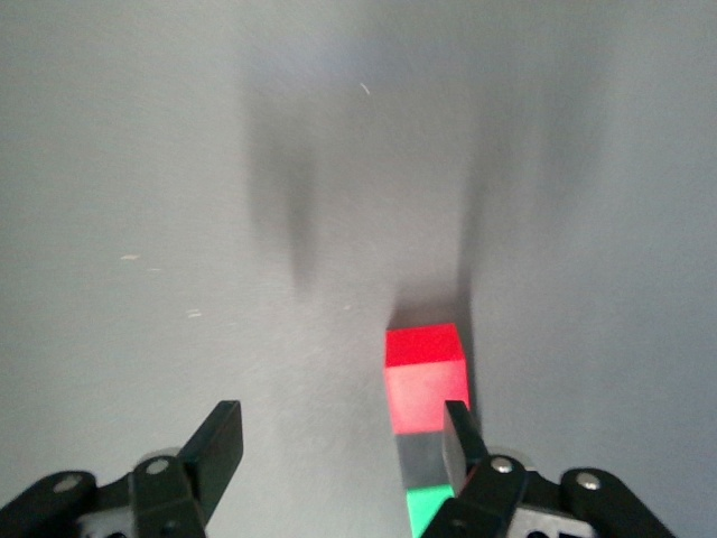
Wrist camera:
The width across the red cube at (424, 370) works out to 34 millimetres.
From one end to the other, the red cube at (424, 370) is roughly 48 millimetres.
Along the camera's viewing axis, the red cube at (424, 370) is 181 millimetres out.
